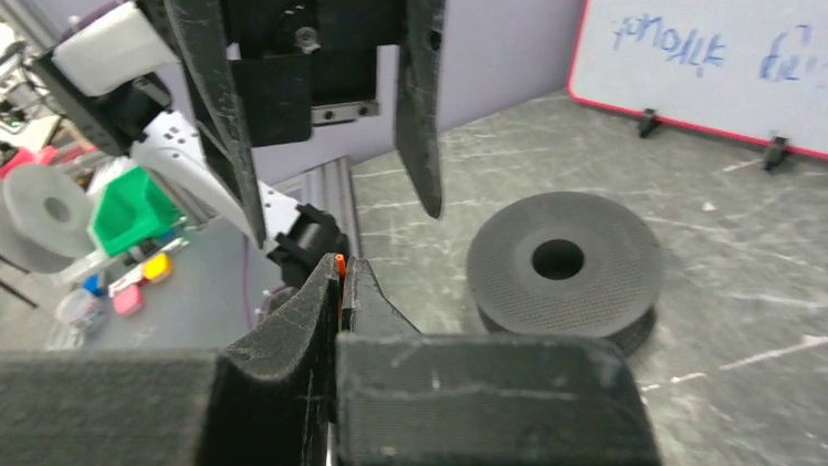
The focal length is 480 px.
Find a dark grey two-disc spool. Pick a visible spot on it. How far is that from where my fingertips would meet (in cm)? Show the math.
Where the fingertips would meet: at (349, 265), depth ≈ 14.9 cm
Dark grey two-disc spool: at (565, 251), depth ≈ 53.8 cm
Forward = object depth − fingertip depth = 53.8 − 14.9 = 38.9 cm
Right of the fingertips ≈ 22.8 cm
Down from the fingertips ≈ 3.4 cm
Total distance = √(forward² + right² + down²) = √(38.9² + 22.8² + 3.4²) = 45.2 cm
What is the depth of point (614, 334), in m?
0.448
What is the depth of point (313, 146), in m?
0.880
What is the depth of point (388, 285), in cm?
66.3
